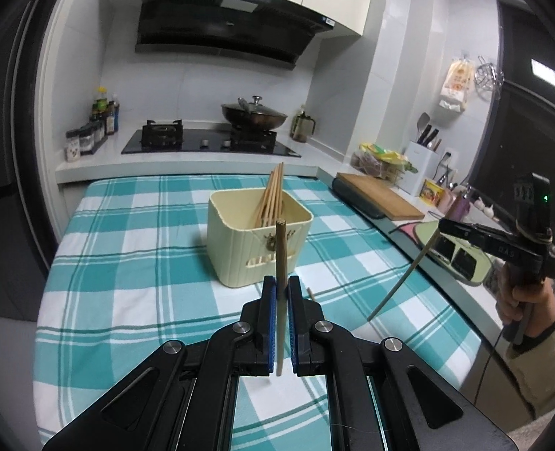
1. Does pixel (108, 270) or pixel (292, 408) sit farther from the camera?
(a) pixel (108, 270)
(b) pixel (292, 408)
(a)
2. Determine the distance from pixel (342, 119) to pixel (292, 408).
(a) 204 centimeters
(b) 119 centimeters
(b)
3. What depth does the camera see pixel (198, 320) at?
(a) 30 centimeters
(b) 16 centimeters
(a)
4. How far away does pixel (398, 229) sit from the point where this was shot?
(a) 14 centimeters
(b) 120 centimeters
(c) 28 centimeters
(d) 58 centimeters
(d)
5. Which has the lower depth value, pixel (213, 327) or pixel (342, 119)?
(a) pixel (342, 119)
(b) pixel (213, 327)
(b)
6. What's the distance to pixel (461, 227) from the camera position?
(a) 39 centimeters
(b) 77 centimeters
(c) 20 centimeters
(c)
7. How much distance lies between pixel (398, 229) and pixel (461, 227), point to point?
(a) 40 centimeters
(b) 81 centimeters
(a)
